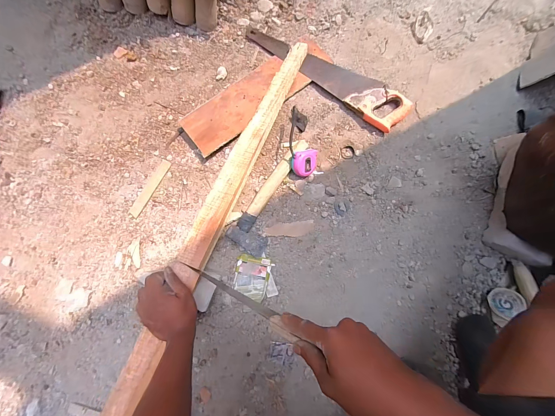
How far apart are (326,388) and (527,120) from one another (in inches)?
34.99

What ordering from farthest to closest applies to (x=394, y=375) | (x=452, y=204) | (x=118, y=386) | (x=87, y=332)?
(x=452, y=204)
(x=87, y=332)
(x=118, y=386)
(x=394, y=375)

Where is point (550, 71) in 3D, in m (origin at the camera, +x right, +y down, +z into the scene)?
(0.753, -0.375, 0.668)

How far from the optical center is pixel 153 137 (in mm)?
665

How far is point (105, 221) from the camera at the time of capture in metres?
0.63

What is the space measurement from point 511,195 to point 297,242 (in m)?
0.50

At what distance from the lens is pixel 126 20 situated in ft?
2.32

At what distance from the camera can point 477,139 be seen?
0.67 metres

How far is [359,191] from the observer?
0.65m

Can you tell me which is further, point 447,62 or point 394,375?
point 447,62

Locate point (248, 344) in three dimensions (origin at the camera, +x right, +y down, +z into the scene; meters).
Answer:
(-0.068, 0.320, 0.567)

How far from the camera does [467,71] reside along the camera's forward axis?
0.74 metres

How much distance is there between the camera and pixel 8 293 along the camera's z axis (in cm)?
59.8

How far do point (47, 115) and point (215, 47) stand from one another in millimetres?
506

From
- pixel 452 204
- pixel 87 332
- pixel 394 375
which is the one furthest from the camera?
pixel 452 204

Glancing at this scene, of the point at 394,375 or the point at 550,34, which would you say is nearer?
the point at 394,375

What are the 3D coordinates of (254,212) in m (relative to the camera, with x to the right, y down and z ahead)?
(-0.057, 0.011, 0.609)

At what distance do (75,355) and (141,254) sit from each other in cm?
26.7

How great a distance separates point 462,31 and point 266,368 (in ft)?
3.76

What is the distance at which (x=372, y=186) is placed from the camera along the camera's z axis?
2.127 ft

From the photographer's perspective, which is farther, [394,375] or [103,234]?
[103,234]

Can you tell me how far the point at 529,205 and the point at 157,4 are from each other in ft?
3.40

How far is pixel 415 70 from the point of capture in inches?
28.37
